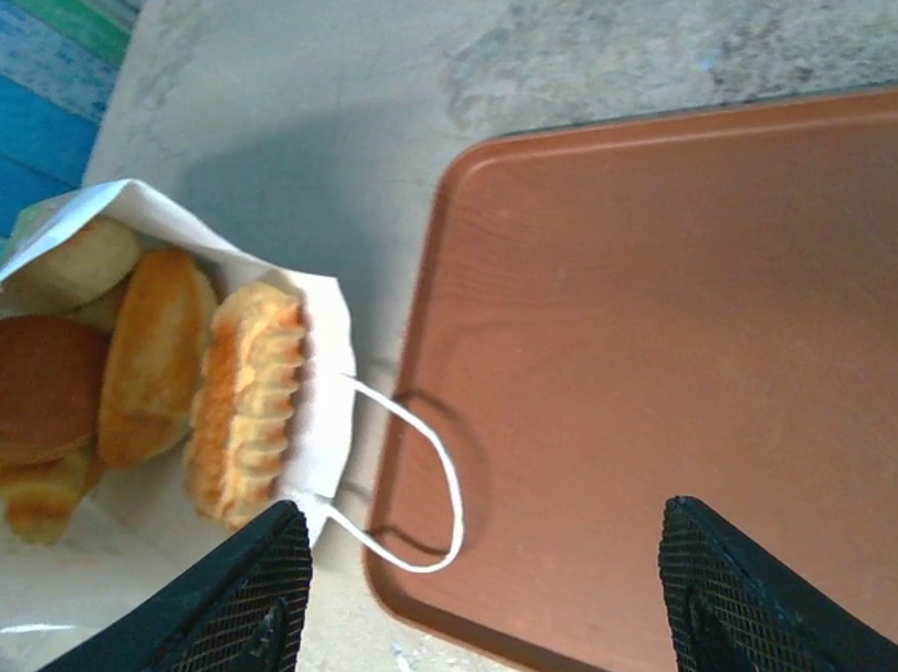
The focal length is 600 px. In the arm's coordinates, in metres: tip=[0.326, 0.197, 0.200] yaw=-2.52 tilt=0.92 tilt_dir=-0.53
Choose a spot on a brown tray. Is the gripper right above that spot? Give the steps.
Brown tray: pixel (675, 299)
Where the gripper would land: (701, 530)
Error right in the picture: about 0.000 m
Error up in the picture: about 0.103 m
Picture right, in the arm's axes = (cos(yaw), sin(yaw)) = (cos(-2.52), sin(-2.52)) = (-0.813, -0.582)
Picture up, in the arm's axes = (-sin(yaw), cos(yaw)) = (0.582, -0.813)
Move = error right * picture right + error up * picture up = 0.000 * (-0.813, -0.582) + 0.103 * (0.582, -0.813) = (0.060, -0.084) m
Target = tip + move = (0.326, 0.197) + (0.060, -0.084) = (0.386, 0.113) m
Distance to move = sqrt(0.060^2 + (-0.084)^2) = 0.103 m
Lined up (within 0.02 m)? 0.103 >= 0.02, so no
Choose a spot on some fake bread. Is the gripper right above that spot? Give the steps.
Fake bread: pixel (154, 360)
Where the gripper would land: (701, 530)
Error right in the picture: about -0.298 m
Error up in the picture: about 0.100 m
Picture right, in the arm's axes = (cos(yaw), sin(yaw)) = (cos(-2.52), sin(-2.52)) = (-0.813, -0.582)
Picture up, in the arm's axes = (-sin(yaw), cos(yaw)) = (0.582, -0.813)
Move = error right * picture right + error up * picture up = -0.298 * (-0.813, -0.582) + 0.100 * (0.582, -0.813) = (0.300, 0.092) m
Target = tip + move = (0.326, 0.197) + (0.300, 0.092) = (0.626, 0.289) m
Distance to move = sqrt(0.300^2 + 0.092^2) = 0.314 m
Lined up (within 0.02 m)? 0.314 >= 0.02, so no
